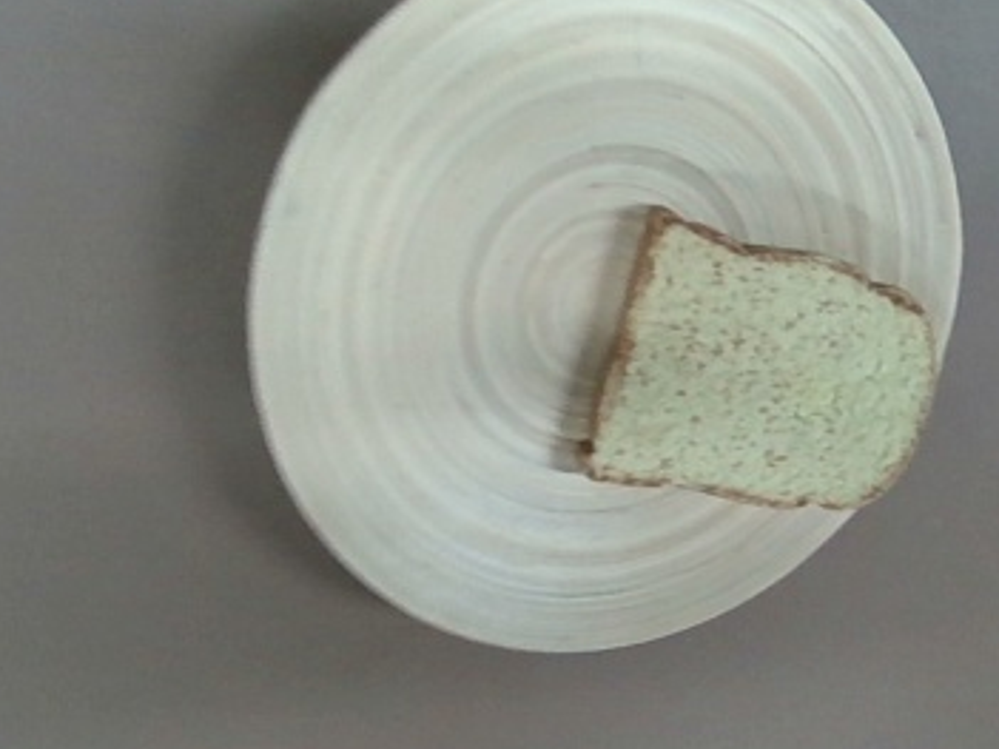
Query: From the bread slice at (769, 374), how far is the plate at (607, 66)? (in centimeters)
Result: ~14.6 centimeters
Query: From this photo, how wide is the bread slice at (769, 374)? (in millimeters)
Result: ~143 millimeters
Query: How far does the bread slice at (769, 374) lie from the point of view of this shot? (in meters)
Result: ~0.476 meters
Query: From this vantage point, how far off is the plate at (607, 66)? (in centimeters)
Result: ~42.1 centimeters
